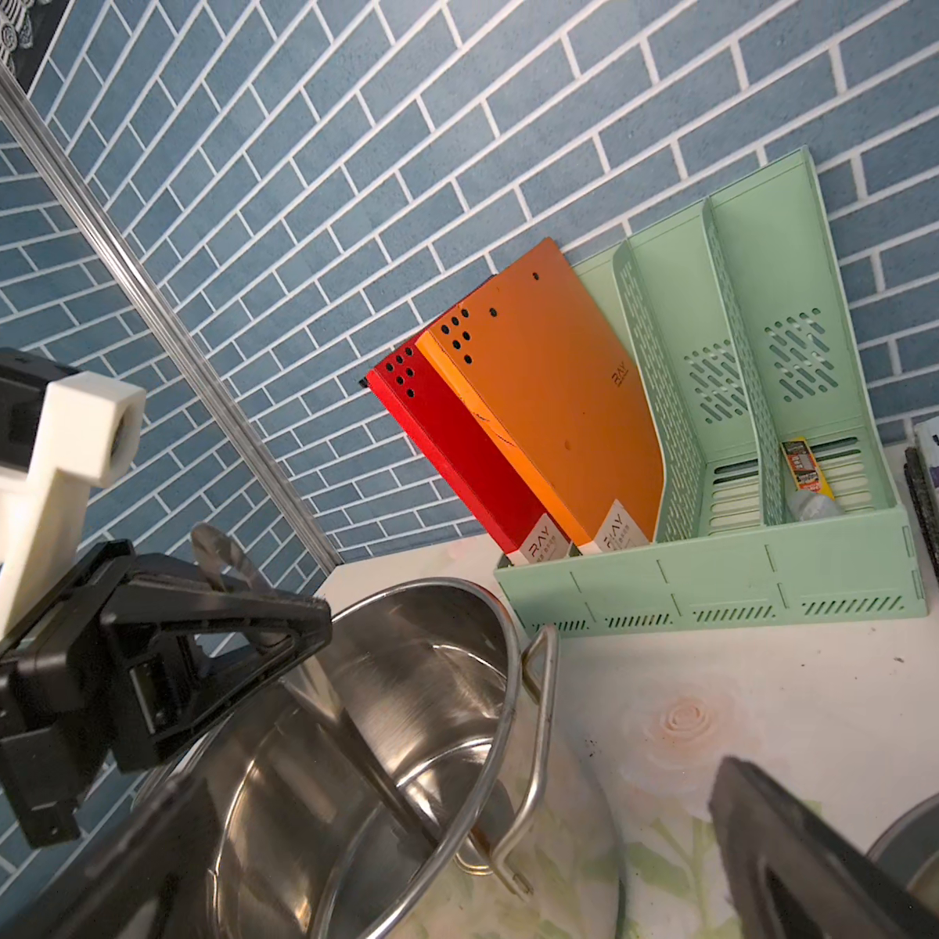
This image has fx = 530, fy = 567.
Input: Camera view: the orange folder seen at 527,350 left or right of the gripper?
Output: Right
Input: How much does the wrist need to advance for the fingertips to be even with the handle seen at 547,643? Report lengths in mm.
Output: Roughly 153 millimetres
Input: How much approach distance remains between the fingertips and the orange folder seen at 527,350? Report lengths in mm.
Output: Roughly 405 millimetres
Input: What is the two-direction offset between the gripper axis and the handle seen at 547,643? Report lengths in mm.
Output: Right: 50 millimetres; down: 105 millimetres
